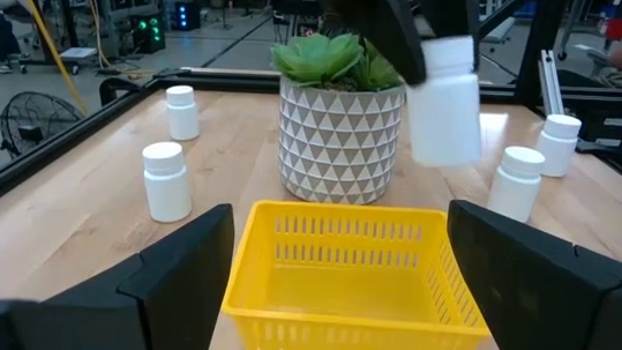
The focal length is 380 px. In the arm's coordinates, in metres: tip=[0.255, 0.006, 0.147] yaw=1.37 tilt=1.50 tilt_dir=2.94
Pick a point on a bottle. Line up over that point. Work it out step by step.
Bottle: at (517, 179)
Spot straight below the gripper: below the image
Offset right in the image ≈ 0.195 m
Offset up in the image ≈ 0.220 m
Image right, in the arm's axes = (cos(yaw), sin(yaw)) = (cos(1.37), sin(1.37)) = (0.199, 0.980)
Image up, in the arm's axes = (-sin(yaw), cos(yaw)) = (-0.980, 0.199)
Move = offset right · image right + offset up · image up = 0.195 · (0.199, 0.980) + 0.220 · (-0.980, 0.199) = (-0.177, 0.235) m
Target = tip + move = (0.255, 0.006) + (-0.177, 0.235) = (0.078, 0.241) m
Length of the move = √((-0.177)² + 0.235²) = 0.294 m
Lined up to begin with (within 0.02 m)? 0.294 ≥ 0.02, so no
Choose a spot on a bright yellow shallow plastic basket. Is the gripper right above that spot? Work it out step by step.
Bright yellow shallow plastic basket: at (349, 284)
Spot straight below the gripper: below the image
Offset right in the image ≈ 0.030 m
Offset up in the image ≈ 0.135 m
Image right, in the arm's axes = (cos(yaw), sin(yaw)) = (cos(1.37), sin(1.37)) = (0.199, 0.980)
Image up, in the arm's axes = (-sin(yaw), cos(yaw)) = (-0.980, 0.199)
Move = offset right · image right + offset up · image up = 0.030 · (0.199, 0.980) + 0.135 · (-0.980, 0.199) = (-0.126, 0.056) m
Target = tip + move = (0.255, 0.006) + (-0.126, 0.056) = (0.129, 0.062) m
Length of the move = √((-0.126)² + 0.056²) = 0.138 m
Lined up (within 0.02 m)? 0.138 ≥ 0.02, so no
